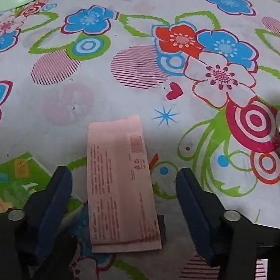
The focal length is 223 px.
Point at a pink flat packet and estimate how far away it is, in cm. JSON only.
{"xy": [120, 188], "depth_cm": 12.6}
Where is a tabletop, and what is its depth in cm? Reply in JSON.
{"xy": [60, 92], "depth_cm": 19.0}
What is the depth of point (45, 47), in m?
0.241
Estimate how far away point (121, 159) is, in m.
0.137
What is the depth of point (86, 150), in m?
0.153
